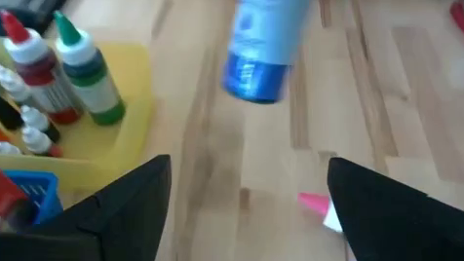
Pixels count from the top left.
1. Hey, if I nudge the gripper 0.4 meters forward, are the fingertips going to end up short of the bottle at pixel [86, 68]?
no
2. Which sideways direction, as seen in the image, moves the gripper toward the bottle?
left
